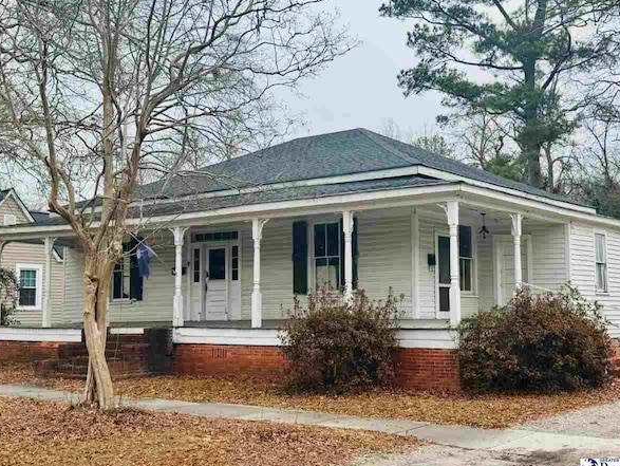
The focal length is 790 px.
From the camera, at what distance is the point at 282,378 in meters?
14.5

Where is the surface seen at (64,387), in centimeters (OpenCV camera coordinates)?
(-454, 286, 1457)

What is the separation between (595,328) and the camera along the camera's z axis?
1337 cm

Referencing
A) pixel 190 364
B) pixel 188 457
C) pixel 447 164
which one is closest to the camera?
pixel 188 457

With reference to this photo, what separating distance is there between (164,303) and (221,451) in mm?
11443

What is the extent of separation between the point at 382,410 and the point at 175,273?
24.8ft

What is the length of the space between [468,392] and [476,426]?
2702mm

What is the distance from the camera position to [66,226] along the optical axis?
18535mm

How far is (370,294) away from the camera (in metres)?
16.2

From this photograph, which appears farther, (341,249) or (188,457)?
(341,249)

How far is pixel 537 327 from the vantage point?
12605 millimetres

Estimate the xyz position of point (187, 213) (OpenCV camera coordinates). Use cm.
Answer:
(-258, -40, 1657)

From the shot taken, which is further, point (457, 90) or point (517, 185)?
point (457, 90)

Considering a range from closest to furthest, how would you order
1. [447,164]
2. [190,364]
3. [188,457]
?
[188,457] < [190,364] < [447,164]

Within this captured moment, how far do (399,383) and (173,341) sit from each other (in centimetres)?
538

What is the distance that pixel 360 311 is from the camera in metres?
13.1

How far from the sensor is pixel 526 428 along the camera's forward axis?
9.84 m

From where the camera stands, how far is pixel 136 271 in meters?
20.0

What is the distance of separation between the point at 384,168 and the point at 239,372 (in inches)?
201

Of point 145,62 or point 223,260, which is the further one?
point 223,260

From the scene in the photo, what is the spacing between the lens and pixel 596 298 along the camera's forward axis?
1806cm

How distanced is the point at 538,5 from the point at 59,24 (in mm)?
26553

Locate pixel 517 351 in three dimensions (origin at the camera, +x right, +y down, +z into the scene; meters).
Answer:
(3.36, 1.92, 12.77)
